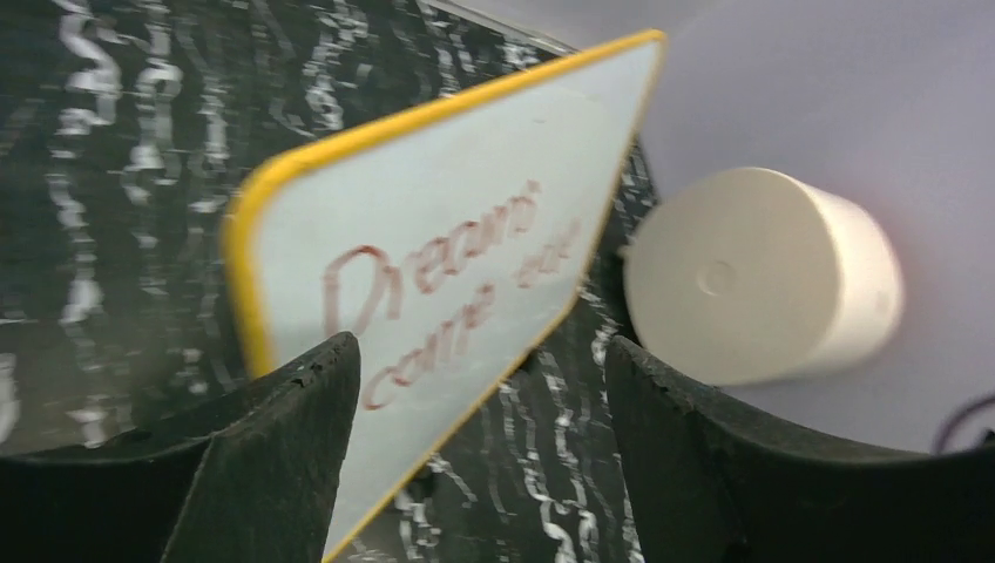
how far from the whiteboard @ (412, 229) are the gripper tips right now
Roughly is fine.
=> roughly 3 in
